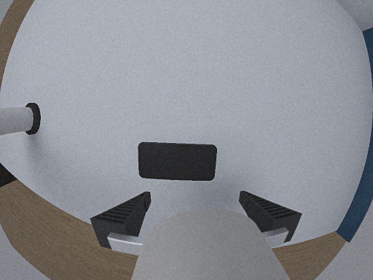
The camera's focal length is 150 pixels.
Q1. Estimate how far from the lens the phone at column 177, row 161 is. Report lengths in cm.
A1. Depth: 27.6 cm.

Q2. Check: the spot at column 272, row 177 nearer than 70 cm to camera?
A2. Yep.

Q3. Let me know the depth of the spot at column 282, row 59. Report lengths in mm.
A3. Approximately 259 mm.

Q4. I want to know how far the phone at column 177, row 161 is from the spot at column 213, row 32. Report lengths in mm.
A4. Best guess: 276 mm.

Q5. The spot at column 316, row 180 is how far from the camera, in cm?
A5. Approximately 30.9 cm.

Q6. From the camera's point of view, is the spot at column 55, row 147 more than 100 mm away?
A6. Yep.

